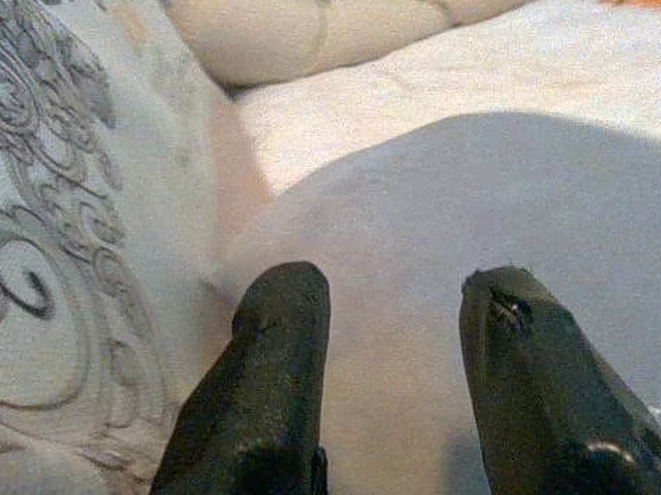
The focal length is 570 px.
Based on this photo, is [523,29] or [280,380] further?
[523,29]

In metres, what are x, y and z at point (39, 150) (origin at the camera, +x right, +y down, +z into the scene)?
(-0.090, -0.030, 0.182)

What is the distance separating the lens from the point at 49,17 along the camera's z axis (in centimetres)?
26.1

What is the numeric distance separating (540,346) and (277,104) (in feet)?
3.03

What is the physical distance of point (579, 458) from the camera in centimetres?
6.0

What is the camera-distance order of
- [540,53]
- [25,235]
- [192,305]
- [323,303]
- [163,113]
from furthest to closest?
[540,53]
[163,113]
[192,305]
[25,235]
[323,303]

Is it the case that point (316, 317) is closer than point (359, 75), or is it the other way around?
point (316, 317)

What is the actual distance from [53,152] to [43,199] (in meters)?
0.03

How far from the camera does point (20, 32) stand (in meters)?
0.21

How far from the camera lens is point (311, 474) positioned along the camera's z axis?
0.07 metres

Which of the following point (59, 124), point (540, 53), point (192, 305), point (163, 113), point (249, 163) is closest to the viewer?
point (59, 124)

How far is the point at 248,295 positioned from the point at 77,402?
6.3cm

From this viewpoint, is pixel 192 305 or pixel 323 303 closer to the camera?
pixel 323 303

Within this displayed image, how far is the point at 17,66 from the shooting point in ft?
0.65

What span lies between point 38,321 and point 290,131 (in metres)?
0.72

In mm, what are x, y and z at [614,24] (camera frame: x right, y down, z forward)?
(457, -360, 914)

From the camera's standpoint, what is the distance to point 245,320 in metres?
0.08

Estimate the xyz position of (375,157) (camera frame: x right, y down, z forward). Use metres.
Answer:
(0.024, -0.048, 0.311)

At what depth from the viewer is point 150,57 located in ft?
1.65

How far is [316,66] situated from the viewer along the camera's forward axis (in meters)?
1.05

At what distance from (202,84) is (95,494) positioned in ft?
2.40

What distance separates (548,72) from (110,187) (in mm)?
723

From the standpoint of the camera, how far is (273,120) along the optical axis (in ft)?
2.91
